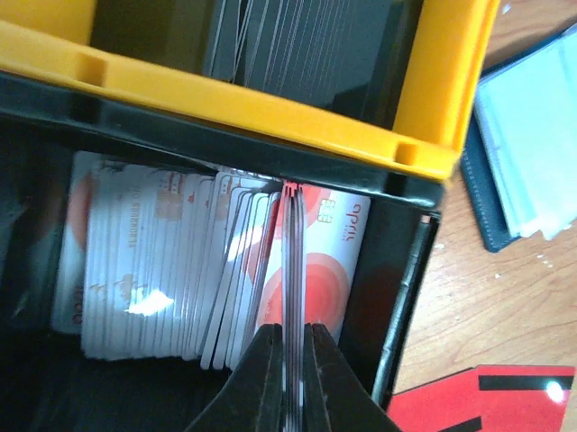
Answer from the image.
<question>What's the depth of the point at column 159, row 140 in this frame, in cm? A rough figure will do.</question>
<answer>9</answer>
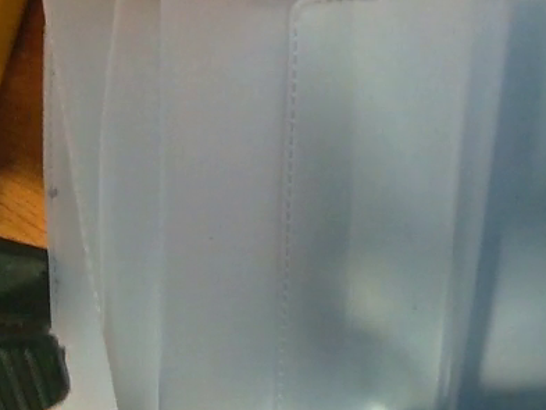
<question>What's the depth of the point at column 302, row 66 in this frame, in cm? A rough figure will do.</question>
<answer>10</answer>
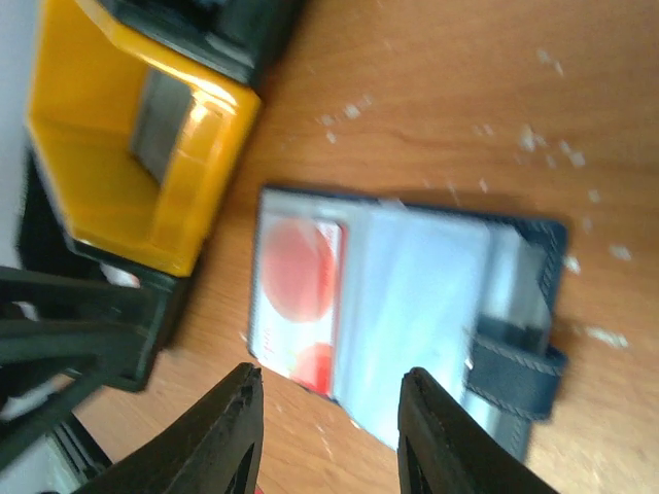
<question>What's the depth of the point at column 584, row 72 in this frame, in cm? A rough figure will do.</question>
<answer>12</answer>
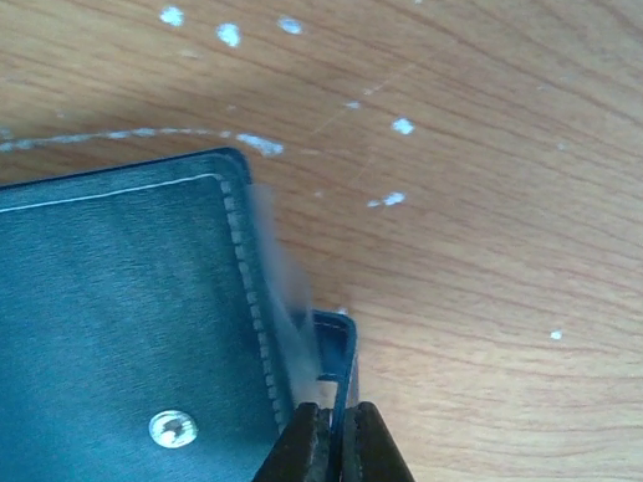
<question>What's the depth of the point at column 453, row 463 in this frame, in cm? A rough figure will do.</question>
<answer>14</answer>
